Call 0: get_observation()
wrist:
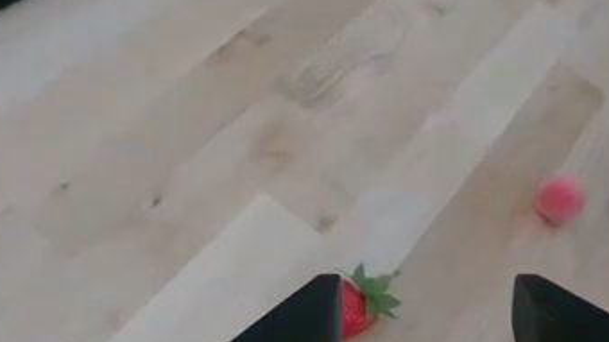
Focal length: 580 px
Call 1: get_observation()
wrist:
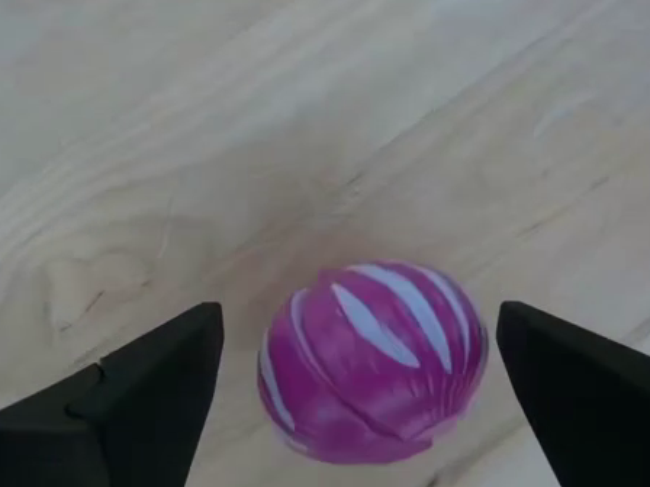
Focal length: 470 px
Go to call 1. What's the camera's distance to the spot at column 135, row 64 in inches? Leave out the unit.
4.8

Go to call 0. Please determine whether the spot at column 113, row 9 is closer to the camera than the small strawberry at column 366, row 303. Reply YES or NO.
NO.

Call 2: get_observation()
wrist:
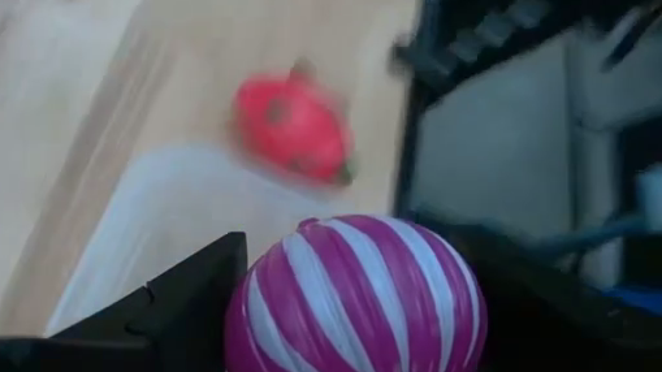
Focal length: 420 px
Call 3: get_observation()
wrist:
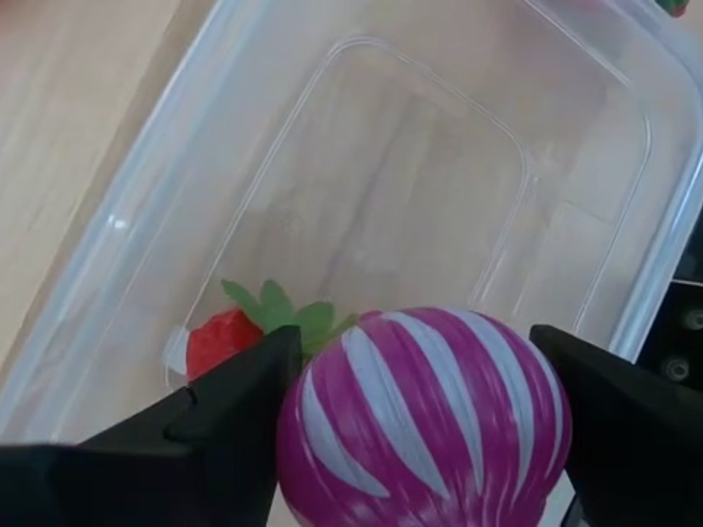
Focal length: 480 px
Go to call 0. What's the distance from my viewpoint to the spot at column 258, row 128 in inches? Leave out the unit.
15.1

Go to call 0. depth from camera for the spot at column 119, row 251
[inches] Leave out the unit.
13.1

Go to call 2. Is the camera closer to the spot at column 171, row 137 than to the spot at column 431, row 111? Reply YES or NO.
YES.

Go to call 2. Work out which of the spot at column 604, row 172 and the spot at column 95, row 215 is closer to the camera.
spot at column 95, row 215

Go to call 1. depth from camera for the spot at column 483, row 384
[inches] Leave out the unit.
5.7

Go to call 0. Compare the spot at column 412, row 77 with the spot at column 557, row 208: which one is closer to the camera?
spot at column 557, row 208

